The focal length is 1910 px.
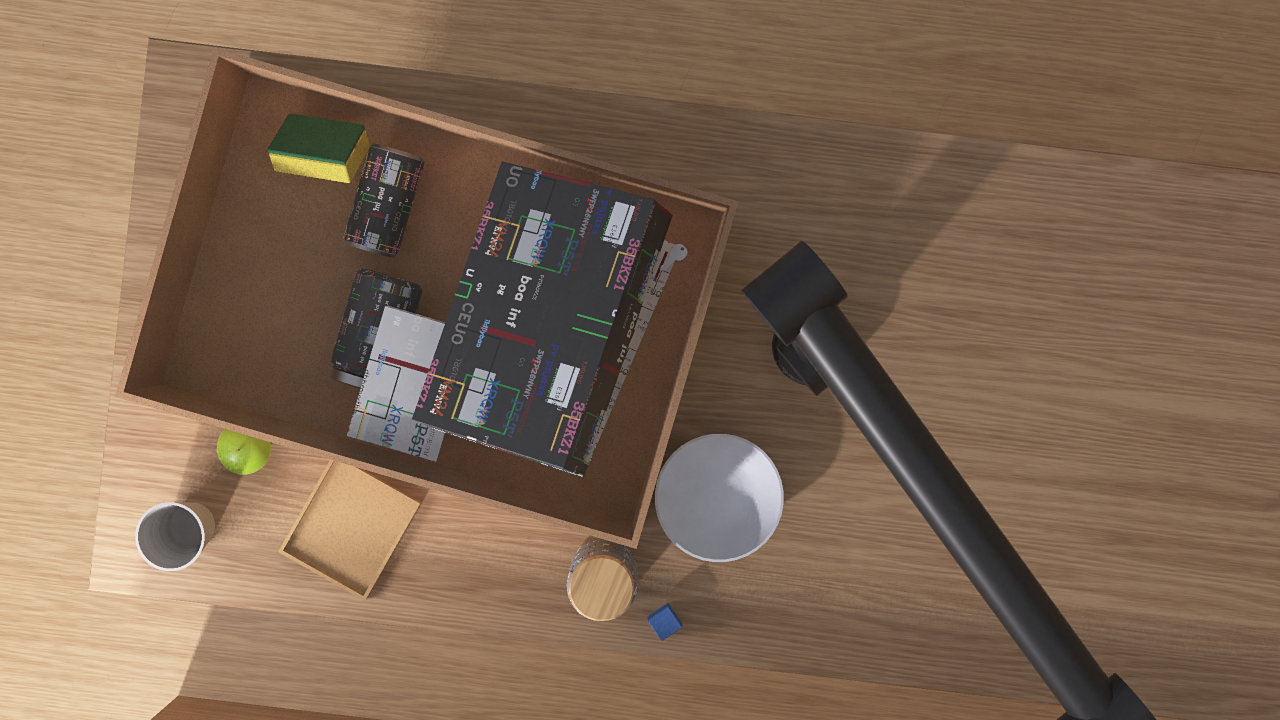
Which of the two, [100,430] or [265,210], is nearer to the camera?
[265,210]

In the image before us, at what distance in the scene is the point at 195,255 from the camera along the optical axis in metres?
2.251

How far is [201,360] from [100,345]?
0.673 metres

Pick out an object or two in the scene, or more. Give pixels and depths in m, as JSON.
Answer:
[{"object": "tray", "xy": [349, 527], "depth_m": 2.276}]

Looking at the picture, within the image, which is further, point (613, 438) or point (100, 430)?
point (100, 430)

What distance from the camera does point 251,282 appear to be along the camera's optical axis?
2.266 m

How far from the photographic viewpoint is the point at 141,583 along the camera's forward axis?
2282mm

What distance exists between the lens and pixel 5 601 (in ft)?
9.478

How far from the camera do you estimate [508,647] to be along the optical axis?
2.891 metres

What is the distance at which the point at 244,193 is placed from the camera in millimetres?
2262

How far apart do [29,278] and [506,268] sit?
3.663ft

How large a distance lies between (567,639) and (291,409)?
0.429m

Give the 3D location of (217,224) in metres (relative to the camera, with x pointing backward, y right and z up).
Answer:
(-2.263, -0.502, 0.161)

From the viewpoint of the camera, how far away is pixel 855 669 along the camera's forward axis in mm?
2285

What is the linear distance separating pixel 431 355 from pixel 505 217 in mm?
179

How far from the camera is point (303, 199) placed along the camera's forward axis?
7.421 ft

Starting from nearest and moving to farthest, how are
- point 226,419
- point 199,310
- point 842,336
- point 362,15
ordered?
point 842,336
point 226,419
point 199,310
point 362,15

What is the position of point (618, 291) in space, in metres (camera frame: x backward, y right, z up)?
(-2.014, -0.023, 0.072)
